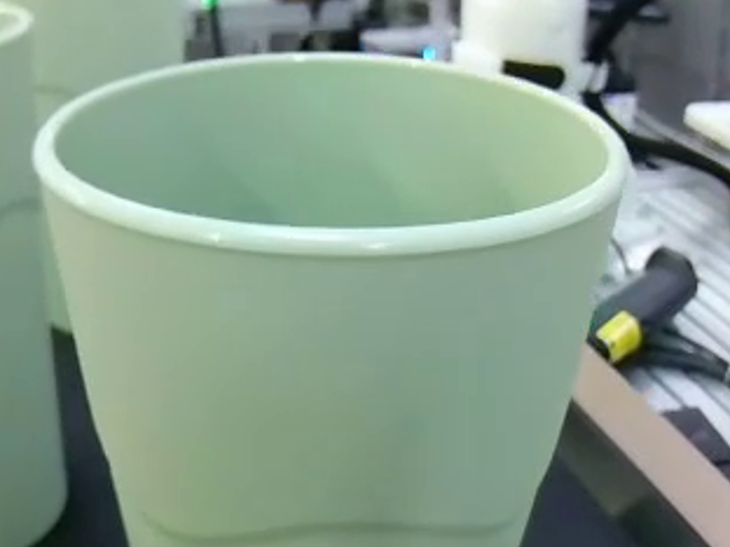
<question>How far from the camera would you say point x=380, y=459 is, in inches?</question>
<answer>The camera is 4.1 inches from point x=380, y=459.</answer>
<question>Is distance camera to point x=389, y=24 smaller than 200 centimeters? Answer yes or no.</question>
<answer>No.</answer>
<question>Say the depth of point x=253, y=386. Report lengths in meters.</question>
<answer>I'd say 0.098 meters.</answer>
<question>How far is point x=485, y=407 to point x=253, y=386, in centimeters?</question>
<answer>Close to 2.9 centimeters.</answer>
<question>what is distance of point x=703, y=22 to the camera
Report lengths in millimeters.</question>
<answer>Roughly 3187 millimeters.</answer>
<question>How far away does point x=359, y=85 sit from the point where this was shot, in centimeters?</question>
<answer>Point x=359, y=85 sits about 16.0 centimeters away.</answer>
